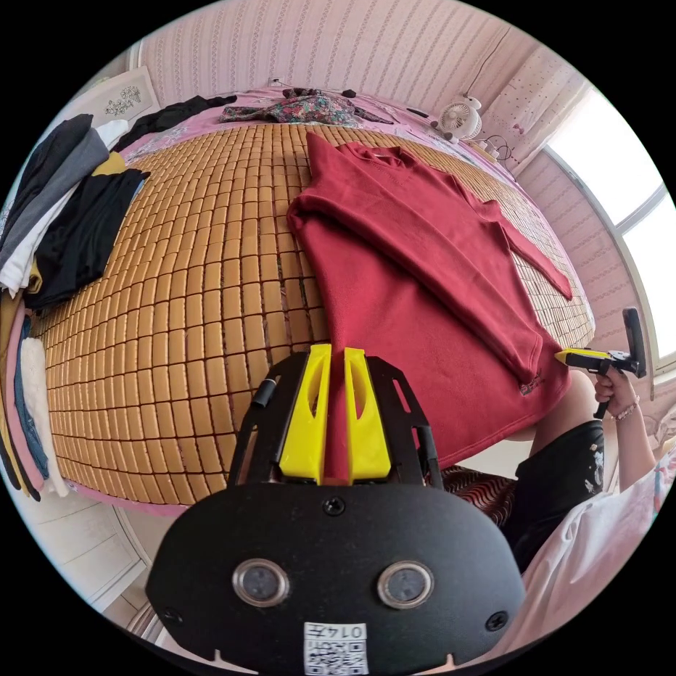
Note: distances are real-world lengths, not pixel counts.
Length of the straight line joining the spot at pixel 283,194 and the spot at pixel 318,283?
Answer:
18.8 centimeters
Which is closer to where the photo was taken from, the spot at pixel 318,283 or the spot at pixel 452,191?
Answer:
The spot at pixel 318,283
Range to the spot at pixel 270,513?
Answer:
4.1 centimeters
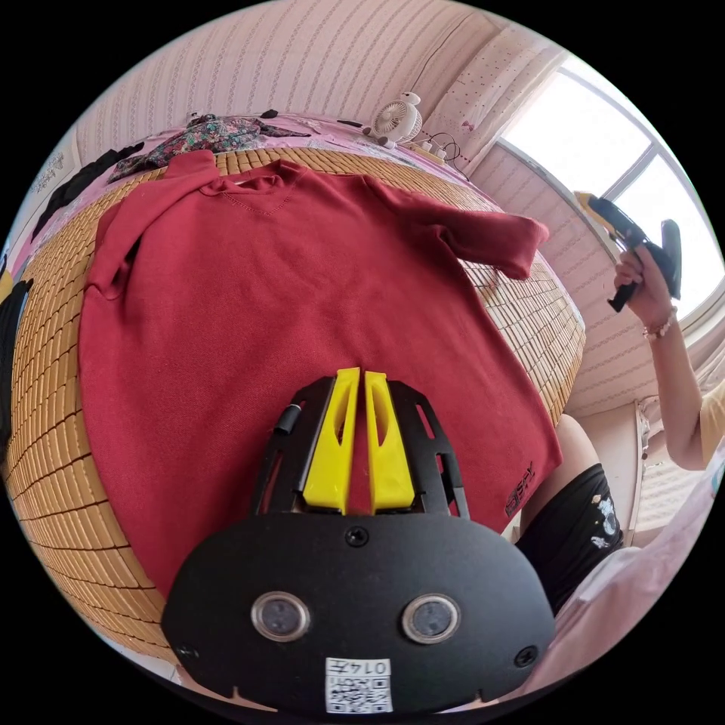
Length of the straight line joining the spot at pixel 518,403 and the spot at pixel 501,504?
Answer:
12.6 centimeters
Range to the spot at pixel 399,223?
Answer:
28.3 centimeters
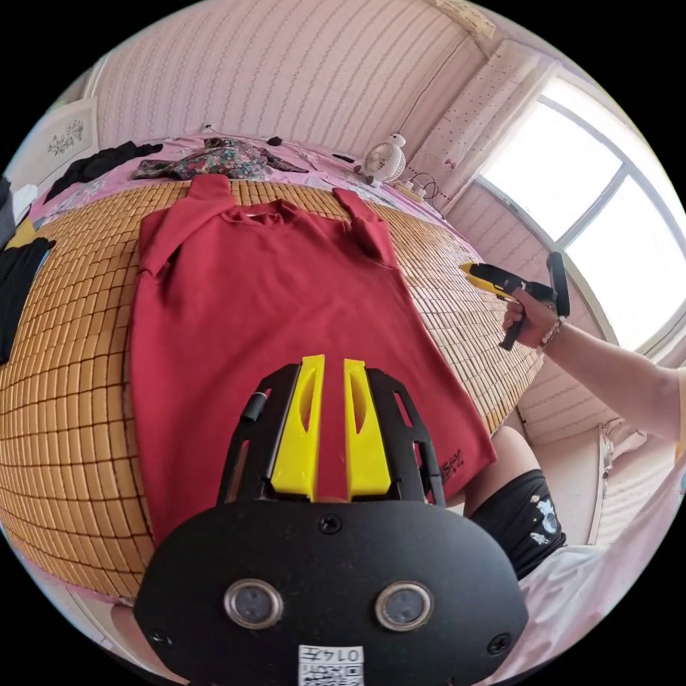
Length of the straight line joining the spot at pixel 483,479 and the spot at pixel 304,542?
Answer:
44.4 centimeters
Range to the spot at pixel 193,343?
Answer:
21.3 centimeters
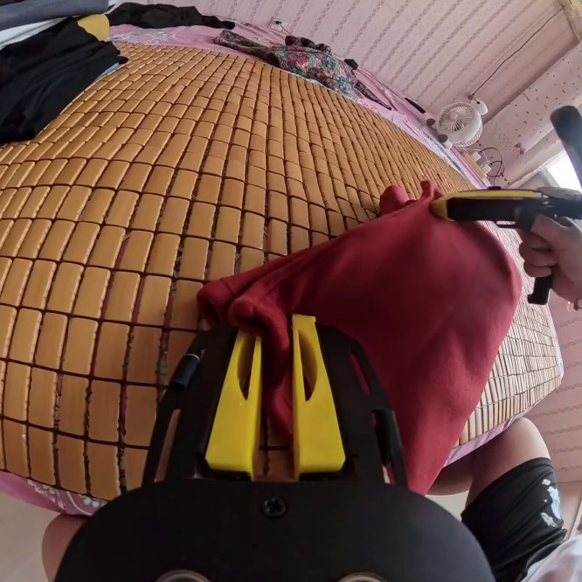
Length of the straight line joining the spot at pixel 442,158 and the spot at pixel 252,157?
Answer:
87.1 centimeters
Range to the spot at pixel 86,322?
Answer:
13.2 centimeters
